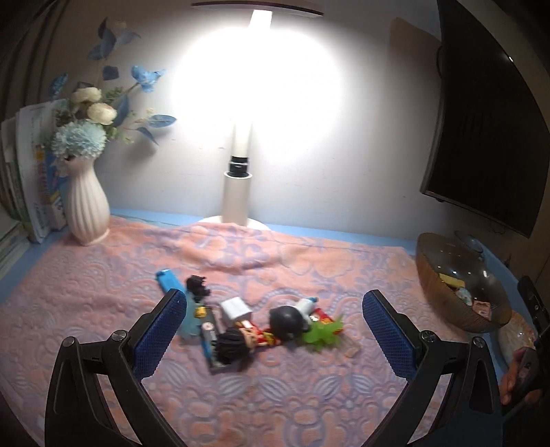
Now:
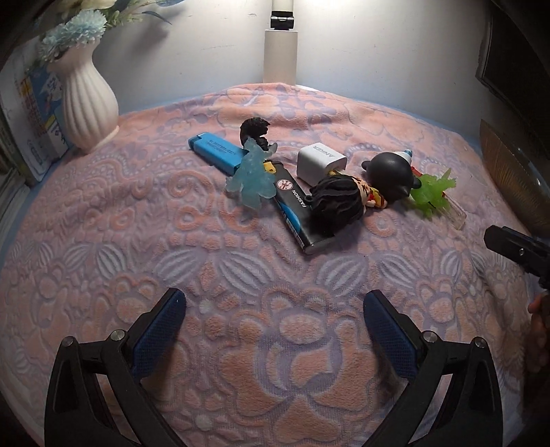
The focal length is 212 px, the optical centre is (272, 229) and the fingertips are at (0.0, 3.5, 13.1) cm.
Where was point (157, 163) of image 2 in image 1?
[133, 284]
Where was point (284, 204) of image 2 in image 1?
[204, 339]
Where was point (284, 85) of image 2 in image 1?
[235, 225]
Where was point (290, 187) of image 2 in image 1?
[211, 328]
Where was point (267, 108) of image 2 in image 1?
[214, 253]
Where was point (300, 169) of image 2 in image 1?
[222, 313]
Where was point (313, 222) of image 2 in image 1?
[217, 355]
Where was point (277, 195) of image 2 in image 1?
[201, 333]
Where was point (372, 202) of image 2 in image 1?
[263, 343]
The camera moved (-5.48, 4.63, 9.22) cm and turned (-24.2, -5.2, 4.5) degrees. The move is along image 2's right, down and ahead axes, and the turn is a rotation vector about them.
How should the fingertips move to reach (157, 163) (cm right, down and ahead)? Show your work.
In image 1: (133, 284)
Lens distortion: too large to triangulate
Depth by eye: about 17.9 cm
Right of the camera: about -11.3 cm
Down from the camera: about -6.5 cm
From the fingertips = (right, down, depth) - fingertips = (-11.3, -6.5, 17.9) - (0.0, 3.5, 13.1) = (-11.3, -10.0, 4.8) cm
Is that point where the fingertips would close? no
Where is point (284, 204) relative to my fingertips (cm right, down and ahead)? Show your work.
In image 1: (204, 339)
Lens distortion: too large to triangulate
Depth by eye: about 13.7 cm
Right of the camera = (x - centre x) * depth / focal length = (284 - 272) * 13.7 / 212 = 0.8 cm
Down from the camera = (y - centre y) * depth / focal length = (204 - 229) * 13.7 / 212 = -1.6 cm
From the fingertips = (right, down, depth) - fingertips = (0.8, -1.6, 13.7) - (0.0, 3.5, 13.1) = (0.8, -5.1, 0.6) cm
Is that point where the fingertips would close? no
